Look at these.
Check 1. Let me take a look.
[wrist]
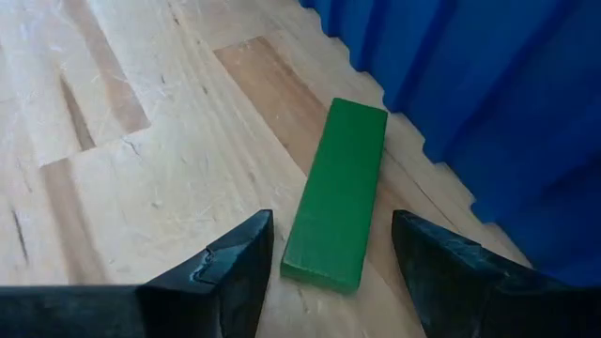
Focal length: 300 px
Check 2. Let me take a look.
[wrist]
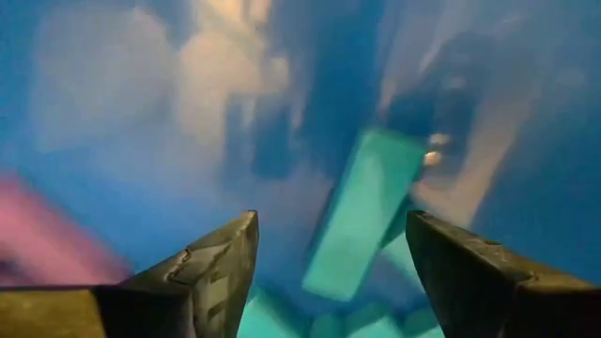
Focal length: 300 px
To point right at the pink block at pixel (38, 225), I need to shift 6.1 in left and 1.1 in down.
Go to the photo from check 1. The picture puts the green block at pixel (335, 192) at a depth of 4.2 in.
